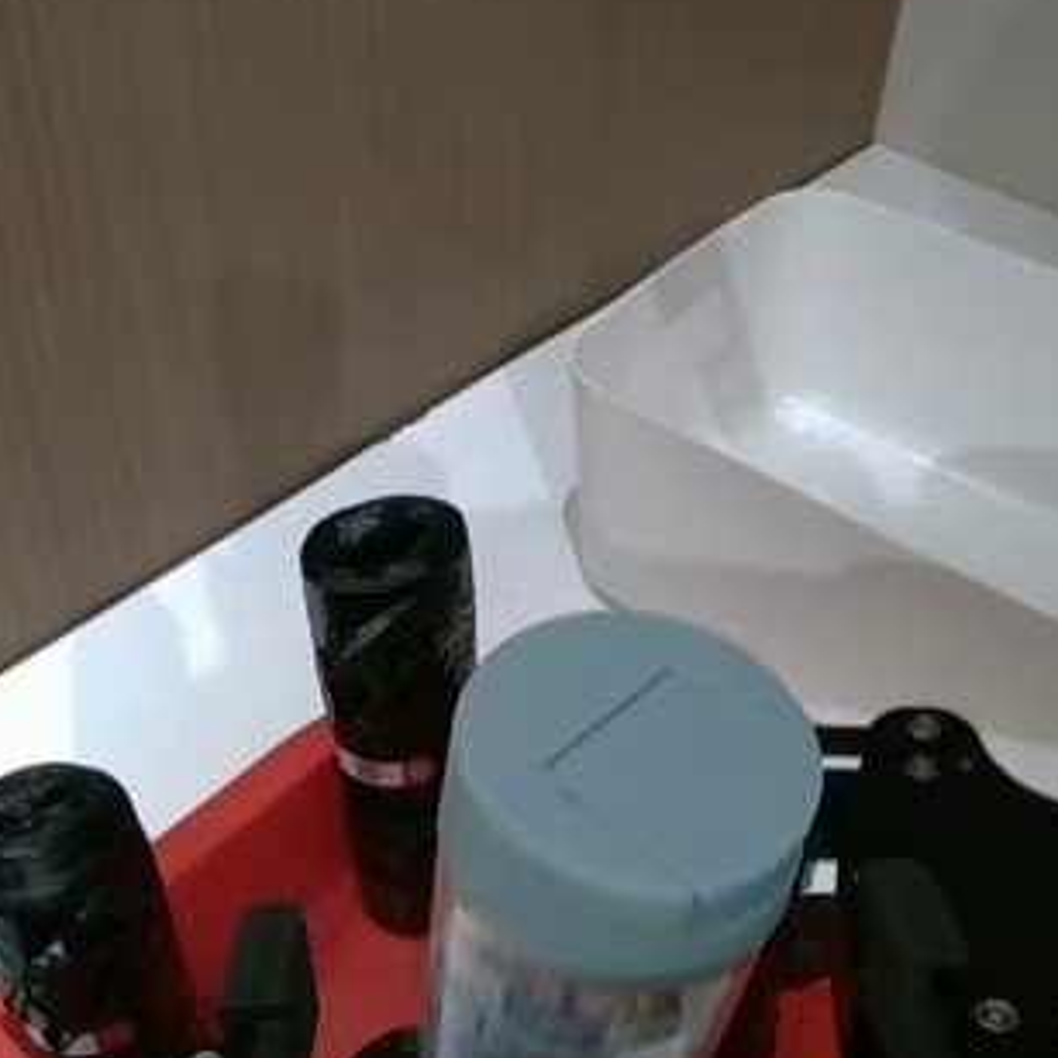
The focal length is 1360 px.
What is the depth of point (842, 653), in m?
0.497
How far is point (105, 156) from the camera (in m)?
0.475
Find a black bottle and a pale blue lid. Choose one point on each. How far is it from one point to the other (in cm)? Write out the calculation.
Black bottle: pixel (384, 566), depth ≈ 37.0 cm
Pale blue lid: pixel (632, 777), depth ≈ 17.3 cm
Gap in the image plane ≈ 5.5 cm
Depth gap = 37.0 - 17.3 = 19.7 cm
Distance = √(gap in the image plane² + depth gap²) = √(5.5² + 19.7²) = 20.5 cm
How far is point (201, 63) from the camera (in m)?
0.486
